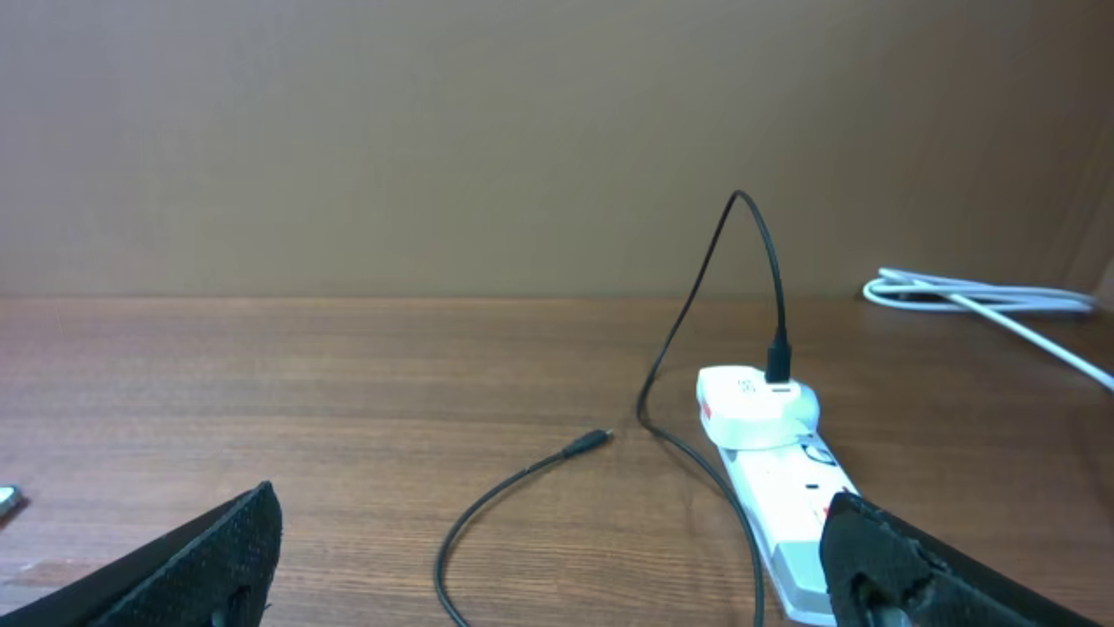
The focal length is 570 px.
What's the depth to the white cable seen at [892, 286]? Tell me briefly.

Approximately 23.0 inches.

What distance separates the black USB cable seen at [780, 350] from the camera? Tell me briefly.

It's roughly 13.8 inches from the lens.

